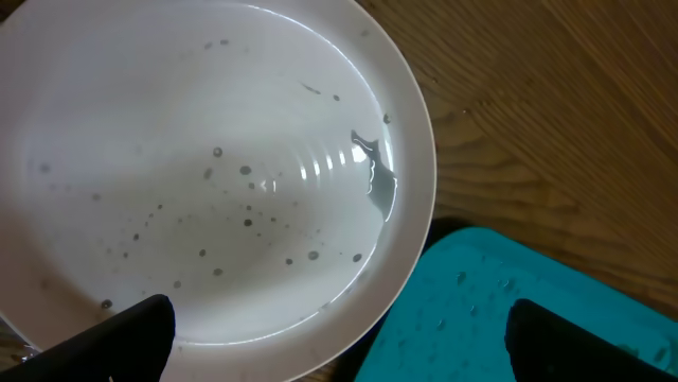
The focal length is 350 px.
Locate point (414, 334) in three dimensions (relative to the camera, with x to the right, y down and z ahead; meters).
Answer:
(0.049, 0.095, 0.229)

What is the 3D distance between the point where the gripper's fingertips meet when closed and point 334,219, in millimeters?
92

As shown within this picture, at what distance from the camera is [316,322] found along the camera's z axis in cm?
18.5

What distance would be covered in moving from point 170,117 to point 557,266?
28.3cm

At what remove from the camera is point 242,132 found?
16.4cm

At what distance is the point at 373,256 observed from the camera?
7.56 inches

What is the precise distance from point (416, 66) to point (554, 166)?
5.47 inches

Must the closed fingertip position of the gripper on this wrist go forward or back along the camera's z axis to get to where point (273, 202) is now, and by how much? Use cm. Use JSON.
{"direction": "forward", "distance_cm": 8.0}

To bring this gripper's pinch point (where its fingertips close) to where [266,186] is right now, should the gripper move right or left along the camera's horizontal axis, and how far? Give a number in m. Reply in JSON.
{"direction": "left", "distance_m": 0.036}

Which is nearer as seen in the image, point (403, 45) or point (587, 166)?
point (403, 45)

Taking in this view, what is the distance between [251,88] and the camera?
0.162m

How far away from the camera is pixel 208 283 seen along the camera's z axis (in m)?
0.170

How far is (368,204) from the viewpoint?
0.618 feet

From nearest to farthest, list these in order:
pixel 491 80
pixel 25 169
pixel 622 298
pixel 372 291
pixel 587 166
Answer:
pixel 25 169 < pixel 372 291 < pixel 491 80 < pixel 587 166 < pixel 622 298

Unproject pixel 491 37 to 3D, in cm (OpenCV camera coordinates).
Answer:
(9.2, -9.5, 21.0)

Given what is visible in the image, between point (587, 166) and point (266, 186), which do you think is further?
point (587, 166)

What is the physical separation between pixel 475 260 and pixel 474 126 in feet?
0.296

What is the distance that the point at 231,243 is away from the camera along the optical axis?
171 millimetres

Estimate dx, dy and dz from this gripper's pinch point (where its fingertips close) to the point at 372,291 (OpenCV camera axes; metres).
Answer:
(0.018, 0.020, 0.091)

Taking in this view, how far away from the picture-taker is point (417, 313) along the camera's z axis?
8.91 inches

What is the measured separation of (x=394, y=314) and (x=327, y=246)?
72 millimetres

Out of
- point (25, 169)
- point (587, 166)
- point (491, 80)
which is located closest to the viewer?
point (25, 169)

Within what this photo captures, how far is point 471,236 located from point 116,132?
0.207 m

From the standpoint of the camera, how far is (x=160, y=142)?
15.3 centimetres

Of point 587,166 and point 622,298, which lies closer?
point 587,166

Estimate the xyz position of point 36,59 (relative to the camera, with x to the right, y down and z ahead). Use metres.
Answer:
(-0.118, -0.051, 0.132)
